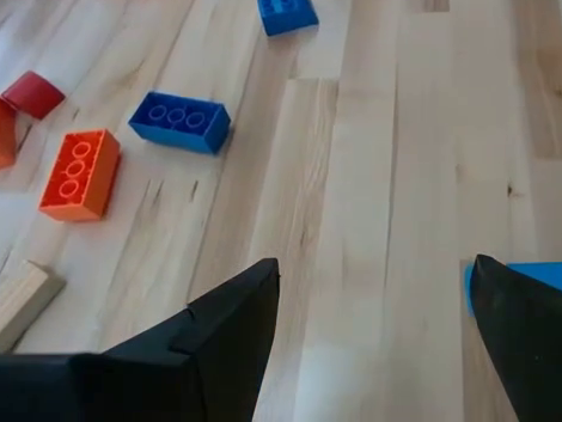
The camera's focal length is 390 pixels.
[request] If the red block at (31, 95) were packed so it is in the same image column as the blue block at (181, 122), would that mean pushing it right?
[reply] yes
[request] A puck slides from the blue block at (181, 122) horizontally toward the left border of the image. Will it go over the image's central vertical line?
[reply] no
